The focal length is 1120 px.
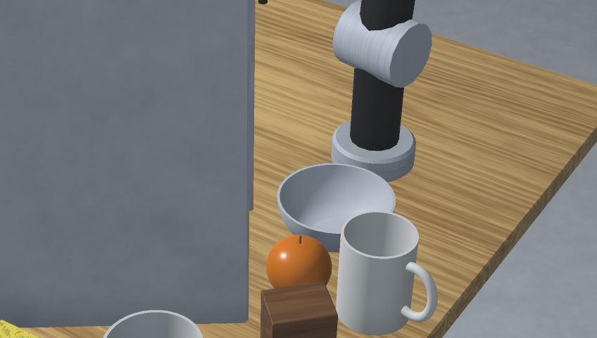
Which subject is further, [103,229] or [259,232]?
[259,232]

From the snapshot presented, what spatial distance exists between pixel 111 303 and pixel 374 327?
0.264 metres

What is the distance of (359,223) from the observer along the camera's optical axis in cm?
114.3

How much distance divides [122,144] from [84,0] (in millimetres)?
145

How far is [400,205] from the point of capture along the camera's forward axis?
132.2 centimetres

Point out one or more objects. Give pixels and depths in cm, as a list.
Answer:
- mug (379, 279): 109.6 cm

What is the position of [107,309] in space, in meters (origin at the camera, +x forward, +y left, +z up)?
(1.125, 0.191, -0.140)

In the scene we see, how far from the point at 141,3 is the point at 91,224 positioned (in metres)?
0.237

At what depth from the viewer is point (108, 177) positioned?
103.4 cm

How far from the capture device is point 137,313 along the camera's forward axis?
3.318ft

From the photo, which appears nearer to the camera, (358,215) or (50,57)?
(50,57)

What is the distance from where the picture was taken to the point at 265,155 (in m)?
1.399

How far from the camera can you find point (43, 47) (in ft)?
3.128

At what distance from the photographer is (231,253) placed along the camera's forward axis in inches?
43.10

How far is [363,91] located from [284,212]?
0.191m

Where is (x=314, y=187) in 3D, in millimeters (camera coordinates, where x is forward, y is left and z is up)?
(1297, -18, -22)

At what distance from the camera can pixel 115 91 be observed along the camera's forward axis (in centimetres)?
98.2

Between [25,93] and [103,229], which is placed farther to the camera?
[103,229]
